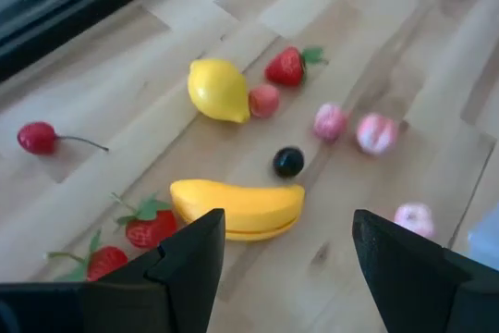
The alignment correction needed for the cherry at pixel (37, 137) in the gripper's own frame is 165 mm left and 7 mm up.
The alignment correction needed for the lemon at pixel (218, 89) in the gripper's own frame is 43 mm left and 35 mm up.
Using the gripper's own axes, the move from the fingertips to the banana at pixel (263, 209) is 10 mm left, 36 mm down and 79 mm forward.
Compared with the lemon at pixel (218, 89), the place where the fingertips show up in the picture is lower.
